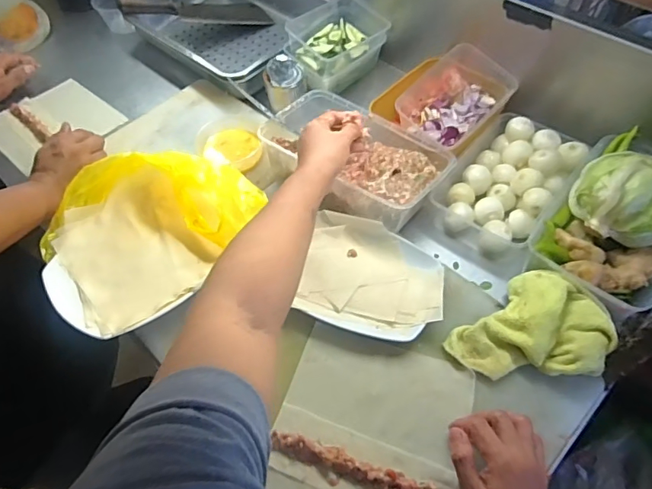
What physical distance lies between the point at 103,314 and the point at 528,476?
1.674 feet

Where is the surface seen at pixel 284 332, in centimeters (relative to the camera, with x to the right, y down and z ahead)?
(-5.3, 11.1, 60.5)

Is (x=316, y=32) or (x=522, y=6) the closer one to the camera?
(x=522, y=6)

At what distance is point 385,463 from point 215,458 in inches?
13.89

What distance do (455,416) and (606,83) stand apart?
61.9cm

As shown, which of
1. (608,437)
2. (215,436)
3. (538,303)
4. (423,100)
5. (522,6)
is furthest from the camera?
(608,437)

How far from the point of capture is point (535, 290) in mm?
598

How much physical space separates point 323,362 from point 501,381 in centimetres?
20.8

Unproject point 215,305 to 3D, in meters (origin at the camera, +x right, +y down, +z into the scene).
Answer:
(-0.087, 0.048, 0.374)

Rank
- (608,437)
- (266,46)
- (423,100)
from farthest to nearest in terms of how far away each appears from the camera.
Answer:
1. (266,46)
2. (608,437)
3. (423,100)

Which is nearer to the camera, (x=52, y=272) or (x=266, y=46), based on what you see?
(x=52, y=272)

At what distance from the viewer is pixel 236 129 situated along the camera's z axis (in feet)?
2.74

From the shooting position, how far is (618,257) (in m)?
0.64

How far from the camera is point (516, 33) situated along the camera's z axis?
880 millimetres

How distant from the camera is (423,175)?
682 millimetres

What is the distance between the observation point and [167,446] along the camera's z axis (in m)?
0.22

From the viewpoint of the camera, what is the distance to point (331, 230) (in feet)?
2.24

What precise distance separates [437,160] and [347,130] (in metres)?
0.17

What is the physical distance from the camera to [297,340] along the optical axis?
0.60m

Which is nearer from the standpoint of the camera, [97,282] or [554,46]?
[97,282]

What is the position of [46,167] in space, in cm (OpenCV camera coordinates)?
(-41.2, -11.3, 68.7)

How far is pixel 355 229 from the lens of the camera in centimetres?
67.8

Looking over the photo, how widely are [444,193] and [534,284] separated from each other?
18.7cm
